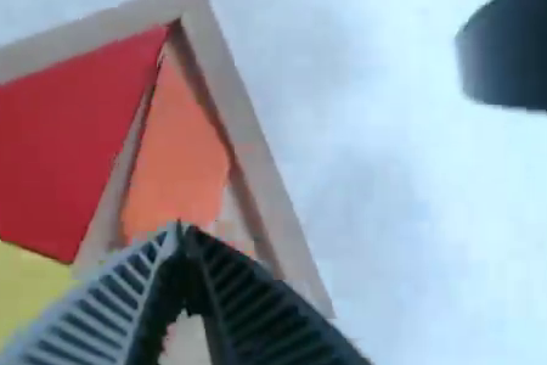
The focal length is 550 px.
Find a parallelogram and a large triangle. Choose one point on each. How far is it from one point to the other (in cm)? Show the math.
Parallelogram: at (180, 163), depth ≈ 14.6 cm
Large triangle: at (9, 144), depth ≈ 13.6 cm
Gap in the image plane ≈ 4.2 cm
Depth gap = 14.6 − 13.6 = 1.0 cm
Total distance = √(gap in the image plane² + depth gap²) = √(4.2² + 1.0²) = 4.3 cm
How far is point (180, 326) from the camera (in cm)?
14.6
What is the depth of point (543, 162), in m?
0.17
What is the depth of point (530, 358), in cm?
16.9
